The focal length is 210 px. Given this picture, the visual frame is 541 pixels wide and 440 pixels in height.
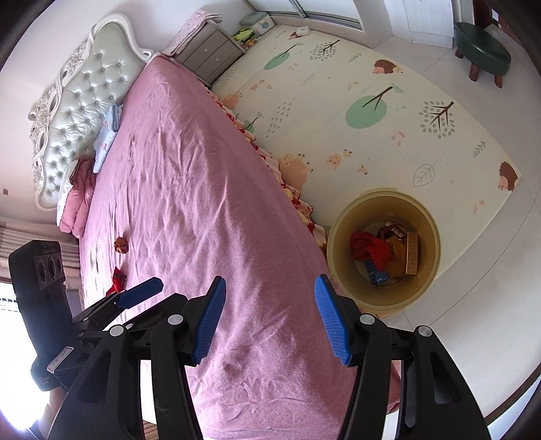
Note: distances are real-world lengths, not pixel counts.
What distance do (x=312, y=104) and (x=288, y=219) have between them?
2.479ft

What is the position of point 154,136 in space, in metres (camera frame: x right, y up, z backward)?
(-0.385, 0.305, -0.572)

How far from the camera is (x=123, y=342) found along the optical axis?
0.059 metres

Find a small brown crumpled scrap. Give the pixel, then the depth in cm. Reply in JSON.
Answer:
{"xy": [121, 244], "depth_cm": 55.3}

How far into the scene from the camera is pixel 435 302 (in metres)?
0.518

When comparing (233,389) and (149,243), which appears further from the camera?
(149,243)

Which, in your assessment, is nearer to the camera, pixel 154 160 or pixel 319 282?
pixel 319 282

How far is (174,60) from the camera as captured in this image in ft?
3.360

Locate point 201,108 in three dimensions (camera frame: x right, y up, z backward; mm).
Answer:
(-219, 383, -566)

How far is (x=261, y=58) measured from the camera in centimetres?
112.7

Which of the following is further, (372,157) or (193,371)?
(372,157)

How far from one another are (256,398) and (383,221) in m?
0.639

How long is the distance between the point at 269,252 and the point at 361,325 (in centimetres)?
23.7

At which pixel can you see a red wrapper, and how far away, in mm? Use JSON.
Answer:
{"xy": [117, 281], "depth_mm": 548}

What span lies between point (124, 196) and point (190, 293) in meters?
0.547

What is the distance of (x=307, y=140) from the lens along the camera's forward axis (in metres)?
0.857

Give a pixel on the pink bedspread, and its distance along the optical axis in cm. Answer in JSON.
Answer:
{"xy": [190, 190], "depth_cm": 40.6}

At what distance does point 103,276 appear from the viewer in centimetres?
76.1

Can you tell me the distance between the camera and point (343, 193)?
2.458ft

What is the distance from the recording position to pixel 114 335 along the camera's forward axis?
61 millimetres
